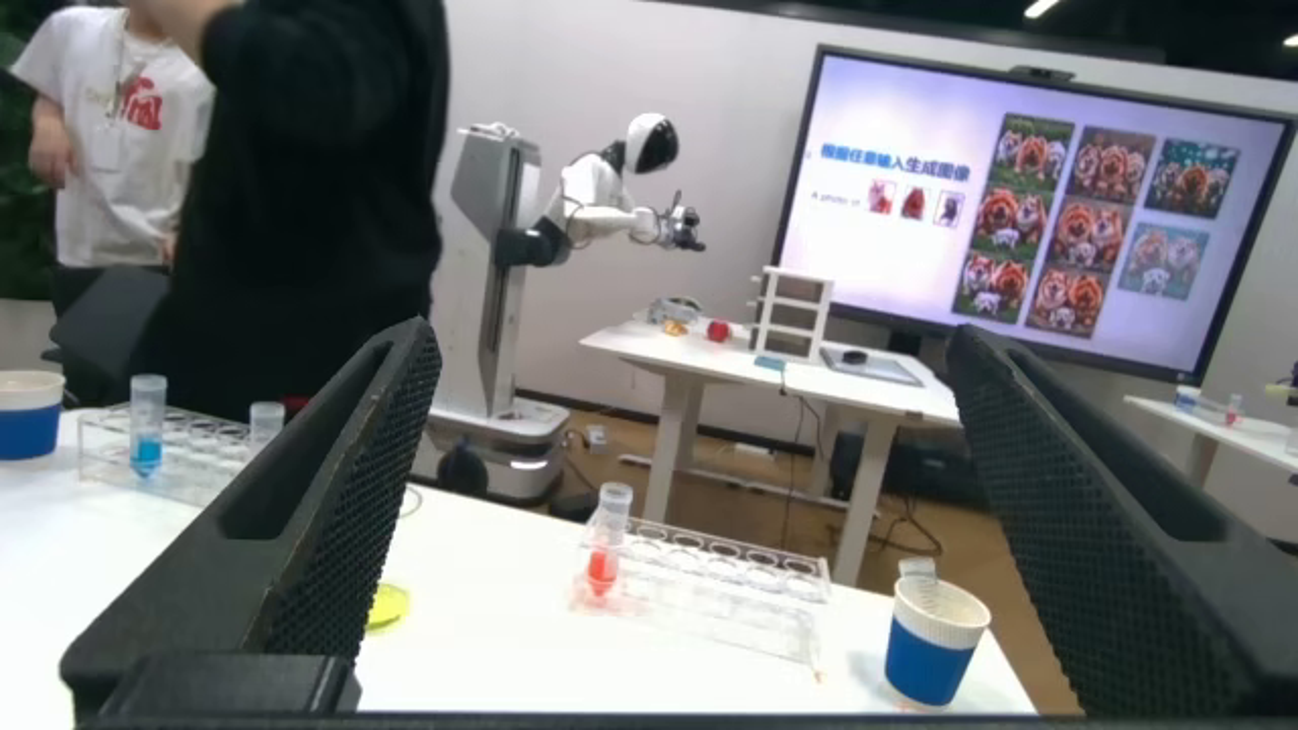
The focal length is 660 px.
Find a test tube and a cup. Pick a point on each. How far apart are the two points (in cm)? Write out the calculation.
Test tube: pixel (147, 384), depth ≈ 70.3 cm
Cup: pixel (940, 615), depth ≈ 58.0 cm
Gap in the image plane ≈ 82.4 cm
Depth gap = 70.3 − 58.0 = 12.3 cm
Straight-line distance = √(gap in the image plane² + depth gap²) = √(82.4² + 12.3²) = 83.3 cm
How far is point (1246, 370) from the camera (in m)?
2.98
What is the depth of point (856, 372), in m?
2.15
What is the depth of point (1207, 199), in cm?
271.4
